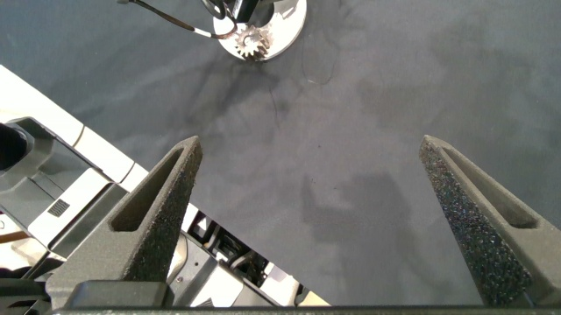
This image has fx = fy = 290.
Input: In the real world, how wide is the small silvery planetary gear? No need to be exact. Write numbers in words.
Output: Forty-eight millimetres.
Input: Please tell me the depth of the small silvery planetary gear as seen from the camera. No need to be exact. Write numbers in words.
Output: Three hundred eighty-seven millimetres.
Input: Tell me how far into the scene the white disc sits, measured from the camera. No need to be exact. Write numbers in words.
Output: Three hundred ninety millimetres.
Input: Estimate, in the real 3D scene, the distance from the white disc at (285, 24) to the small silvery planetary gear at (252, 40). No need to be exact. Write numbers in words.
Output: Fifty-one millimetres.
